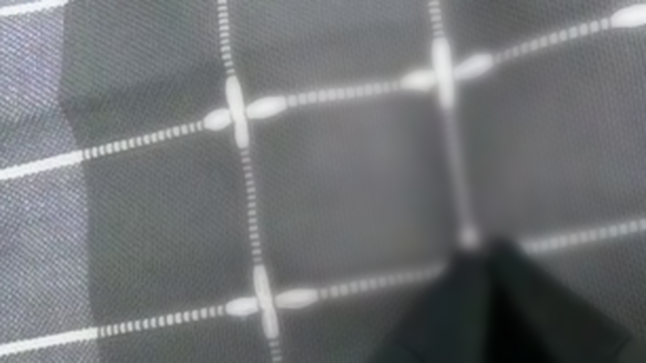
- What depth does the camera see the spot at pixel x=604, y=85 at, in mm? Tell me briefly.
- 104 mm, roughly.
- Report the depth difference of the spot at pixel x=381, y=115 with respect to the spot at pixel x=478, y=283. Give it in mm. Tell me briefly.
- By about 28 mm.
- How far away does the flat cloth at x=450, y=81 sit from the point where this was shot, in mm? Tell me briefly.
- Somewhere near 113 mm.
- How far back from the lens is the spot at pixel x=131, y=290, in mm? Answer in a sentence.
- It's roughly 127 mm from the lens.
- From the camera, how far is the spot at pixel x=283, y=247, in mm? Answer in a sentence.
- Its depth is about 119 mm.
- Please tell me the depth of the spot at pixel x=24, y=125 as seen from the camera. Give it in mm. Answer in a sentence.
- Its depth is about 135 mm.
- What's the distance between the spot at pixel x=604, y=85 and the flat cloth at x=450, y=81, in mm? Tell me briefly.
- Just about 25 mm.
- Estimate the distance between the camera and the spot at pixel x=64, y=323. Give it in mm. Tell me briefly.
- 129 mm from the camera.
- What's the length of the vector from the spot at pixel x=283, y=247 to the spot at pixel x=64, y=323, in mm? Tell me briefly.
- Approximately 43 mm.
